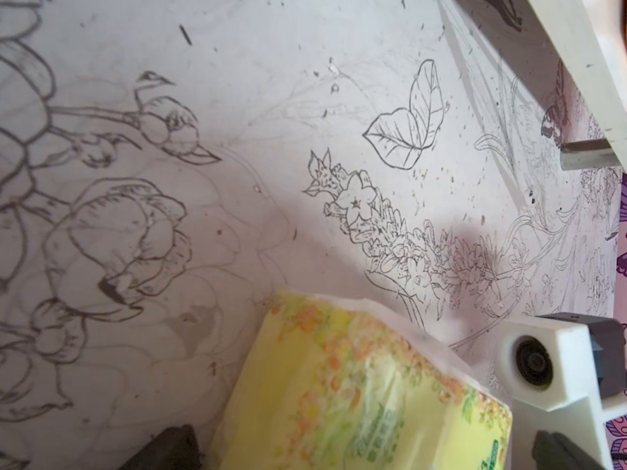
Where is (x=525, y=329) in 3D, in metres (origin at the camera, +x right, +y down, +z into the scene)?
(0.091, 0.038, 0.141)

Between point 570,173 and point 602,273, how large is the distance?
0.643 ft

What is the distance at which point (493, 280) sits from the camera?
0.22 meters

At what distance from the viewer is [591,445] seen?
0.381ft

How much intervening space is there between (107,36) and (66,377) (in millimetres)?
71

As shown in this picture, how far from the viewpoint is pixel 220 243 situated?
4.19 inches

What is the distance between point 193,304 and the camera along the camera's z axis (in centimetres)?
10.2

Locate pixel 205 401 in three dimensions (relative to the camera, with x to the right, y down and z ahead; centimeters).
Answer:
(-2.9, 4.3, 10.4)

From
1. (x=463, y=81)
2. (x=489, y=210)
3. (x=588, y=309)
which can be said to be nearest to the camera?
(x=463, y=81)

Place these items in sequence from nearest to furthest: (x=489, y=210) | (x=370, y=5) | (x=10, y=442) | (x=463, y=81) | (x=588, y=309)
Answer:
1. (x=10, y=442)
2. (x=370, y=5)
3. (x=463, y=81)
4. (x=489, y=210)
5. (x=588, y=309)

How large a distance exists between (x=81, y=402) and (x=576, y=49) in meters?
0.21

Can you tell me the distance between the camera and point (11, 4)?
80 mm

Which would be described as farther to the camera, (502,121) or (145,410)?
(502,121)

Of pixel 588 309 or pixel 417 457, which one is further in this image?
pixel 588 309

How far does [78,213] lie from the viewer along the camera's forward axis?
8.7 centimetres

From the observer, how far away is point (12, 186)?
8.0 cm

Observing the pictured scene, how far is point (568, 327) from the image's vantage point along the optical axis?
5.14 inches

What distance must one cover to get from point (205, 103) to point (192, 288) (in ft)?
0.15

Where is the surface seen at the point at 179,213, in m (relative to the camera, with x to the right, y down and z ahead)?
(-0.033, -0.005, 0.100)

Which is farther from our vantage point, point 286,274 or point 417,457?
point 286,274

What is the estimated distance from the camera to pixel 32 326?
8.2 centimetres

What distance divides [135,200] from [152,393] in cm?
4.5

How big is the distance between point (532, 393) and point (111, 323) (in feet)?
0.47
